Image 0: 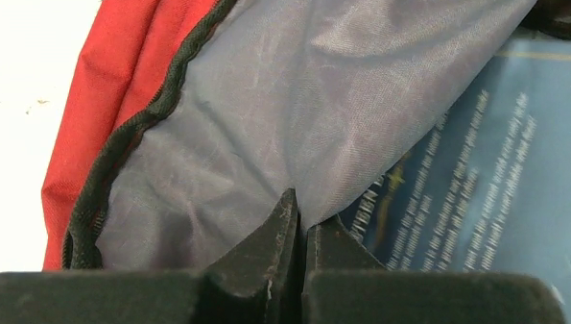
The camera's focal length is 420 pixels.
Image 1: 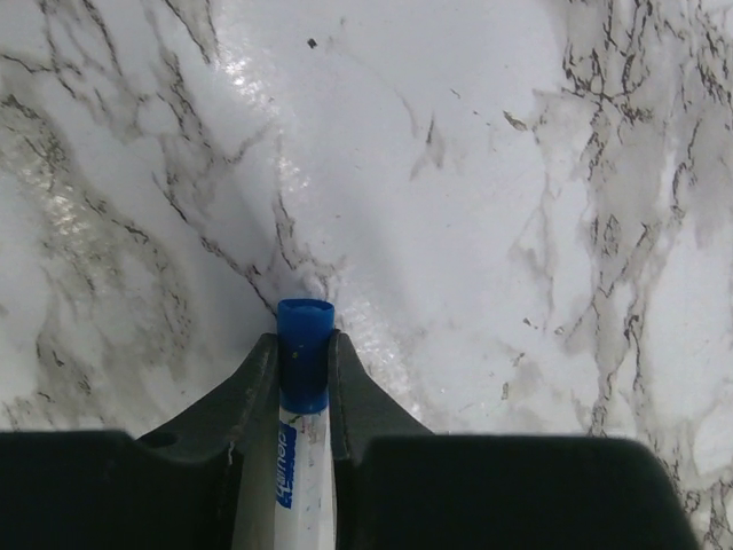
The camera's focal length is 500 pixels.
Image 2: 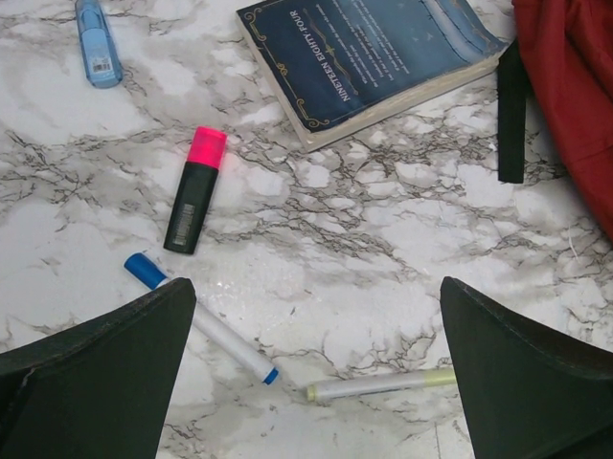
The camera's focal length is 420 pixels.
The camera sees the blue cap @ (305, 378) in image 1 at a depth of 141 millimetres.
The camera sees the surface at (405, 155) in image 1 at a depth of 148 millimetres.
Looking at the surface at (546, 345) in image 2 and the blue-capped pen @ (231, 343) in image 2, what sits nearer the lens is the surface at (546, 345) in image 2.
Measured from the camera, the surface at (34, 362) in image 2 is 77 millimetres away.
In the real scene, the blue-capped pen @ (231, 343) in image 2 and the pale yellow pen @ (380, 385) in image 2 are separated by 120 millimetres, point to point.
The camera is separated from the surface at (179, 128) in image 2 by 365 millimetres.
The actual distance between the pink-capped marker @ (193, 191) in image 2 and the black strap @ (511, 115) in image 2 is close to 304 millimetres.
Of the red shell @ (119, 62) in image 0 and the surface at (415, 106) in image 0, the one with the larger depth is the red shell @ (119, 62) in image 0.
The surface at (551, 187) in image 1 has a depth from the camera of 165 millimetres.
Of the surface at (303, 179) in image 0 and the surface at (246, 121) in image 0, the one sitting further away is the surface at (246, 121) in image 0.
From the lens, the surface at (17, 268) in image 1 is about 125 millimetres away.
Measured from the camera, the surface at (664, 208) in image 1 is 179 millimetres away.
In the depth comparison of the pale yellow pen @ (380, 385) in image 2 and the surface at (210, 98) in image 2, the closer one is the pale yellow pen @ (380, 385) in image 2.
